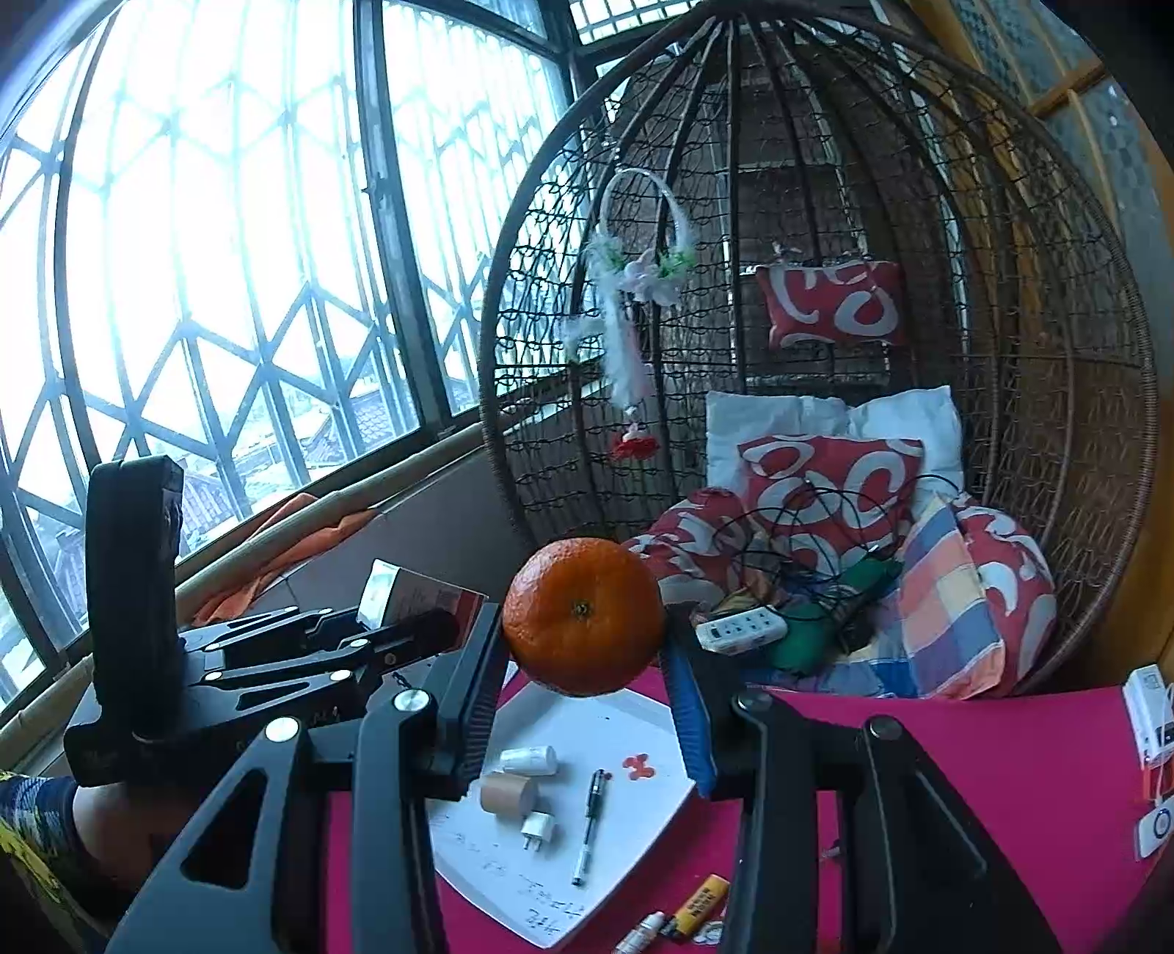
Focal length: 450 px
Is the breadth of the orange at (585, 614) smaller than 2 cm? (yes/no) no
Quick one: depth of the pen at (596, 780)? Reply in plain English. Seen from the camera, the pen at (596, 780) lies at a depth of 42.2 cm.
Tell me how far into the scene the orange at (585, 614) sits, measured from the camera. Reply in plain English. From the viewpoint of this photo, the orange at (585, 614) is 9.7 cm away.
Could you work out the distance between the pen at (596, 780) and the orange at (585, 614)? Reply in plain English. The actual distance between the pen at (596, 780) and the orange at (585, 614) is close to 43.4 cm.
